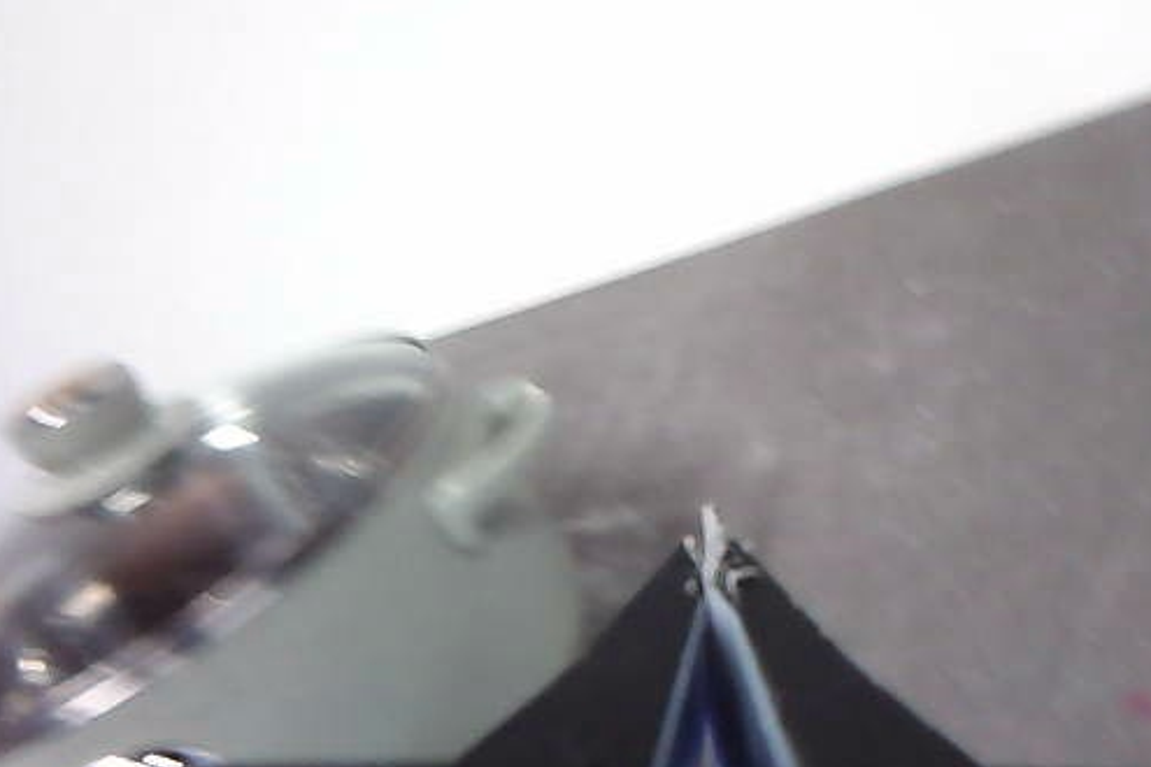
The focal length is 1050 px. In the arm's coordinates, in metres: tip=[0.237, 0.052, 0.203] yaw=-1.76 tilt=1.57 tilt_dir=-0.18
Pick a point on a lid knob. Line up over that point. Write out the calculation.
Lid knob: pixel (96, 419)
Going straight down, the gripper lands: below the image
Error right in the image ≈ -0.230 m
Error up in the image ≈ 0.222 m
Image right, in the arm's axes = (cos(yaw), sin(yaw)) = (cos(-1.76), sin(-1.76)) = (-0.188, -0.982)
Image up, in the arm's axes = (-sin(yaw), cos(yaw)) = (0.982, -0.188)
Move = error right * image right + error up * image up = -0.230 * (-0.188, -0.982) + 0.222 * (0.982, -0.188) = (0.261, 0.184) m
New position = tip + move = (0.237, 0.052) + (0.261, 0.184) = (0.498, 0.236) m
Length of the move = sqrt(0.261^2 + 0.184^2) = 0.319 m
Lined up already (within 0.02 m)? 0.319 >= 0.02, so no
